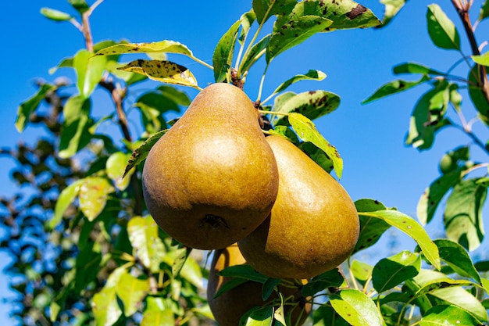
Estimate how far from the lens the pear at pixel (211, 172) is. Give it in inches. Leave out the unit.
15.4
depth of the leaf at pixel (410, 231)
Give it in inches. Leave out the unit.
17.5
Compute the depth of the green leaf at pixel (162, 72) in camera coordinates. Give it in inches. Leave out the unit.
18.9
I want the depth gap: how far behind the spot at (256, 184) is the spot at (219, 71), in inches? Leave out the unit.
3.2
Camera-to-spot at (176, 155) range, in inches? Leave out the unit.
15.8
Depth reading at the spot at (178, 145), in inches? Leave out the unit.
15.9
